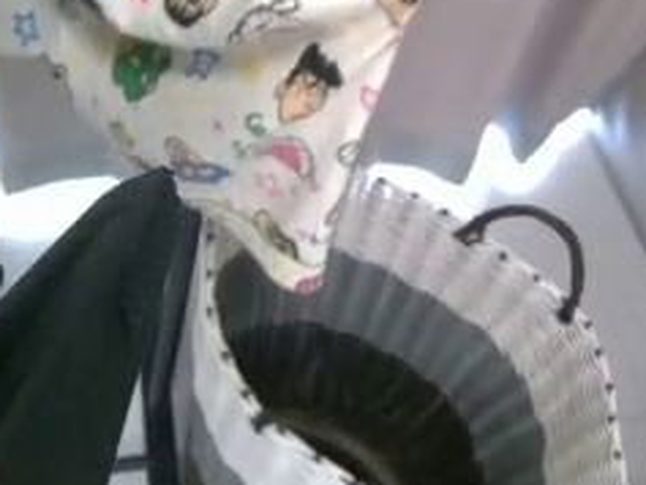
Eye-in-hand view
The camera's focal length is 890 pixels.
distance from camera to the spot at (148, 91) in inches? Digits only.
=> 23.3
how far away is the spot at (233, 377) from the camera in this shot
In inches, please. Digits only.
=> 30.2
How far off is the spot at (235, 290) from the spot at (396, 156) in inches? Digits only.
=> 24.6
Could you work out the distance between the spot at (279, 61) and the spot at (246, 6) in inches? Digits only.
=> 1.5
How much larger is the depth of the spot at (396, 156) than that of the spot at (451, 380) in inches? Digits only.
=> 17.8
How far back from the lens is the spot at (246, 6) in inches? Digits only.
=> 18.5
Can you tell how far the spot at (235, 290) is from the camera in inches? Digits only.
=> 40.1
